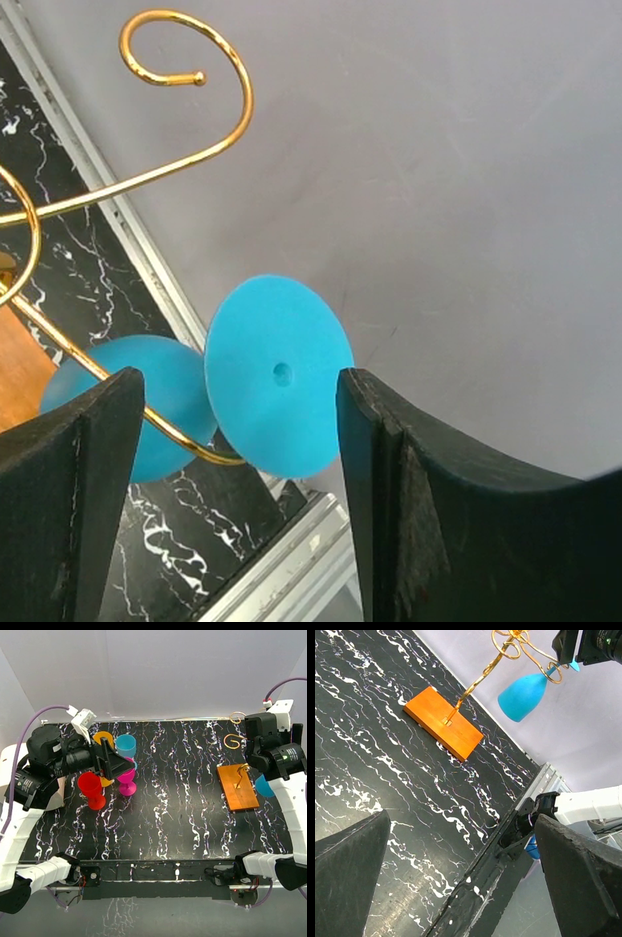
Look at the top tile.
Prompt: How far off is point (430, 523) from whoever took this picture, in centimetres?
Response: 7 cm.

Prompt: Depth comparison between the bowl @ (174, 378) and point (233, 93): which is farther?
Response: Point (233, 93).

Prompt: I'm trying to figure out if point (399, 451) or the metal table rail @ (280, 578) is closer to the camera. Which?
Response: Point (399, 451).

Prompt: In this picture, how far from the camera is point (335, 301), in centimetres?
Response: 40 cm.

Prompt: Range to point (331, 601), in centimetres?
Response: 55 cm.

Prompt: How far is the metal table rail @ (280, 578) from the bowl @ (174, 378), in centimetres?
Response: 38 cm.

